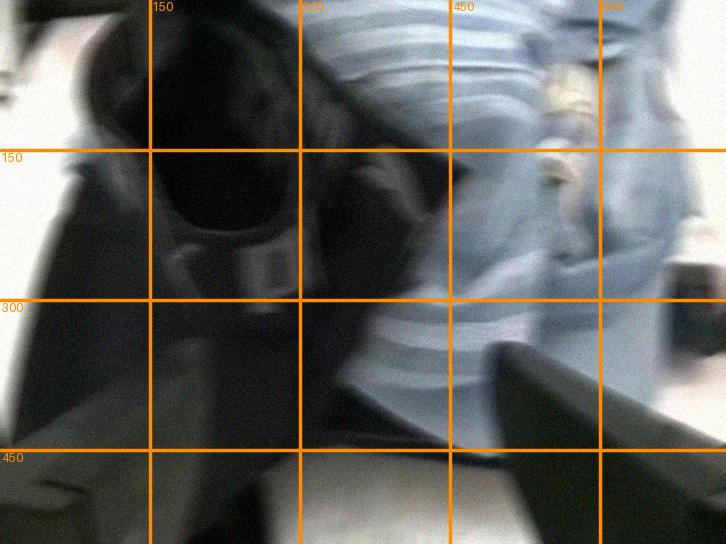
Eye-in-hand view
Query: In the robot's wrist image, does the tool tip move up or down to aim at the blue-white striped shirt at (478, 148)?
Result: Up.
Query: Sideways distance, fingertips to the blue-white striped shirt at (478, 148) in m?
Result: 0.046 m right.
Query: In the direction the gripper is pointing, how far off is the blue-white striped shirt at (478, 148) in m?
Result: 0.093 m.
